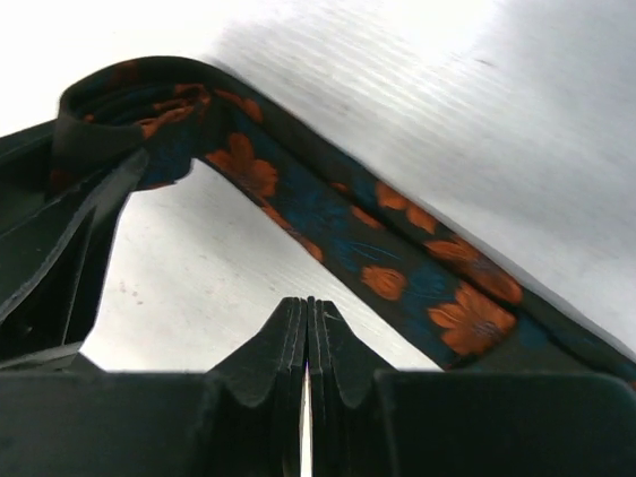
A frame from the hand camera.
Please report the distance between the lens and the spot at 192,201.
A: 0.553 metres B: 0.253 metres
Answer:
B
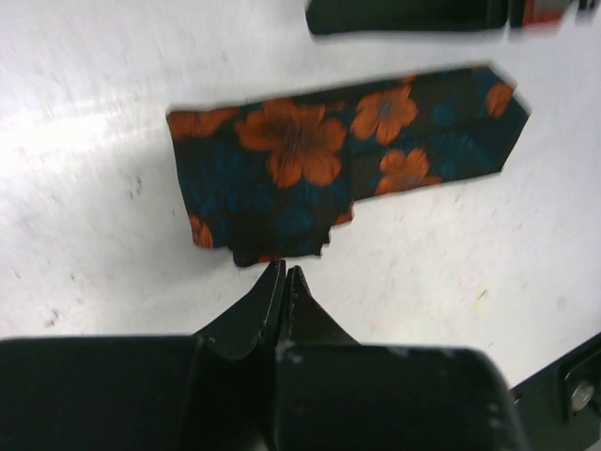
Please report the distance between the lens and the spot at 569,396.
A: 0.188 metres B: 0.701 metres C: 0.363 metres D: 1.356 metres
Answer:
C
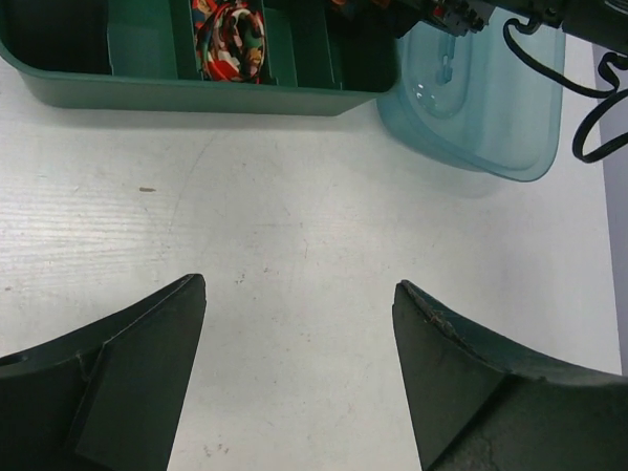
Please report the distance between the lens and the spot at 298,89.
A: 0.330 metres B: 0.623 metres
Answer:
A
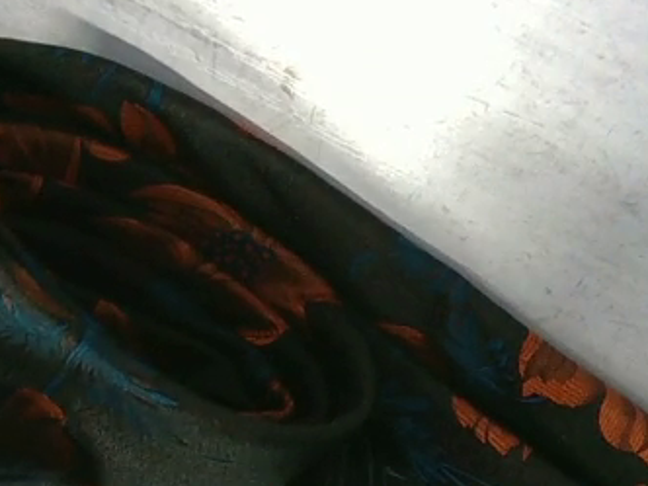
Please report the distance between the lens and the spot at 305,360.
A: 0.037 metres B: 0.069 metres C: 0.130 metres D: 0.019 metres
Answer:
C
